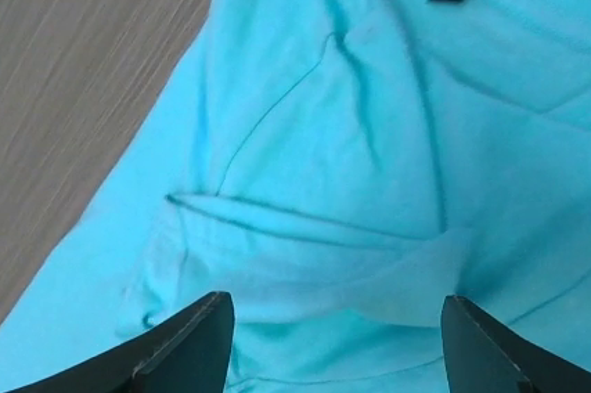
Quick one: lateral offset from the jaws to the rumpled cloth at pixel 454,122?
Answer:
right 4.4 centimeters
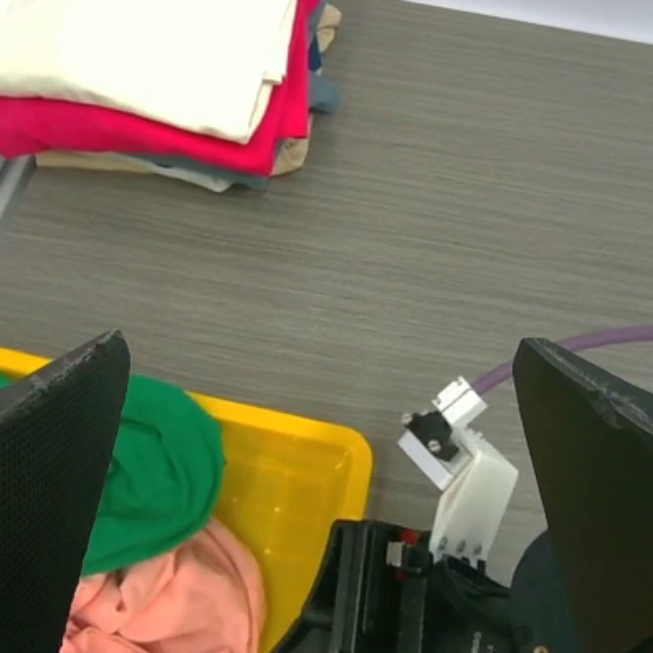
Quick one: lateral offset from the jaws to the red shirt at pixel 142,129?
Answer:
left 12.8 centimeters
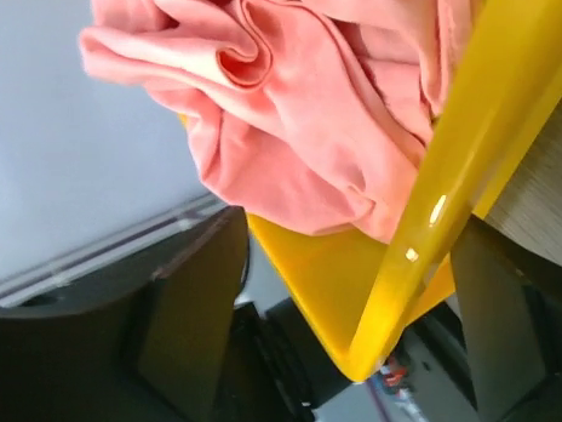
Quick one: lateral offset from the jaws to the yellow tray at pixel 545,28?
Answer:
right 3.3 centimeters
